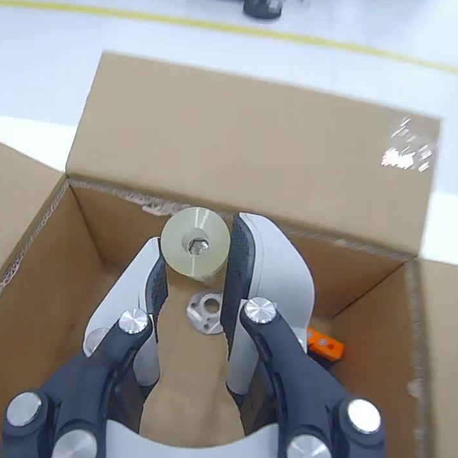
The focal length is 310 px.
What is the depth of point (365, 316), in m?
0.30
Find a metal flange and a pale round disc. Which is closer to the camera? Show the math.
Metal flange: at (206, 313), depth ≈ 36.4 cm
Pale round disc: at (195, 260), depth ≈ 12.1 cm
Compare the depths: 12.1 < 36.4
Answer: pale round disc
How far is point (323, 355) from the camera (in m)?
0.31
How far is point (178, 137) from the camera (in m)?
0.27
